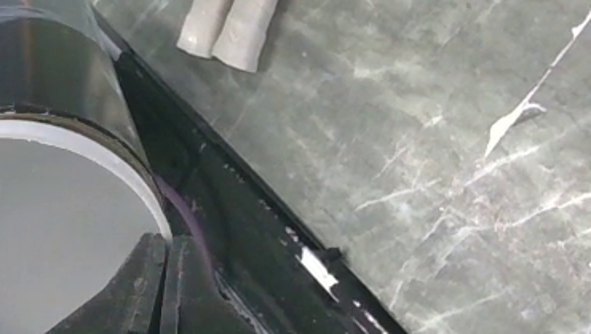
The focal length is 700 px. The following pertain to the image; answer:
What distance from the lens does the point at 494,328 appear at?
359mm

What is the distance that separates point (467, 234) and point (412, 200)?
34mm

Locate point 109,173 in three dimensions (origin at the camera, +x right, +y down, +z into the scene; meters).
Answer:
(-0.038, 0.001, 0.137)

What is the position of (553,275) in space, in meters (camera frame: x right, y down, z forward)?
(0.118, 0.050, 0.341)

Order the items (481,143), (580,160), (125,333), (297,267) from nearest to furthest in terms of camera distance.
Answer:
(125,333), (580,160), (481,143), (297,267)

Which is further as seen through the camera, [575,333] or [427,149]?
[427,149]

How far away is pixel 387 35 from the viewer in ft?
1.281

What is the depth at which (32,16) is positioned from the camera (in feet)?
0.567

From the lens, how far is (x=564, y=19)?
13.19 inches

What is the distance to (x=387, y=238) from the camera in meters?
0.394

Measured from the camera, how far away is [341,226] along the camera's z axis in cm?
41.1

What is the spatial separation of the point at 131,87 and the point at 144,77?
0.015 m

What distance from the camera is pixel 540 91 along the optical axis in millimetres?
342

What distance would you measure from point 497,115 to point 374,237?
0.311 feet

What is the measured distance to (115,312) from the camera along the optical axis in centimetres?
9.4

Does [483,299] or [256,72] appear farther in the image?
[256,72]

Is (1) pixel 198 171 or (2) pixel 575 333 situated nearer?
(2) pixel 575 333

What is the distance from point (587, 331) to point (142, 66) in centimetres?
34.1

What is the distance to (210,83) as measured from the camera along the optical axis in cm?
47.3

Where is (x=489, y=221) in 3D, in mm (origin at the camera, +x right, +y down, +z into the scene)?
(94, 27, 359)

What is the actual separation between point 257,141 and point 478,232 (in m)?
0.152

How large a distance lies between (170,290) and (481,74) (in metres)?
0.284

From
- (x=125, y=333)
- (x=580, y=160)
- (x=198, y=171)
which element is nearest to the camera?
(x=125, y=333)
